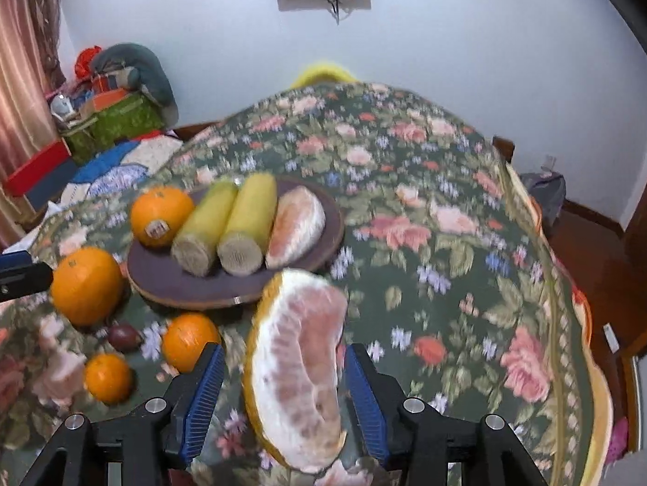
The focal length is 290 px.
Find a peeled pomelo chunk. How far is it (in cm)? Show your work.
Pixel: (299, 217)
Endpoints: (273, 224), (320, 235)
Size in the image = sqrt((320 - 273)^2 + (235 - 224)^2) = 48 px
True size: about 3.8 cm
Depth = focal length * true size / size in the image = 290 * 3.8 / 48 = 23.0 cm
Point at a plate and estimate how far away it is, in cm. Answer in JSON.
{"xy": [158, 278], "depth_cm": 21.5}
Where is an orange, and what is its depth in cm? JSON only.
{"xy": [189, 332], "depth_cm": 15.7}
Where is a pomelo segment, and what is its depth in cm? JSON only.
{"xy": [289, 382], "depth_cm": 13.4}
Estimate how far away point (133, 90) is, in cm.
118.6
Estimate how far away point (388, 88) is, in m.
0.479
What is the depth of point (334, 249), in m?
0.201
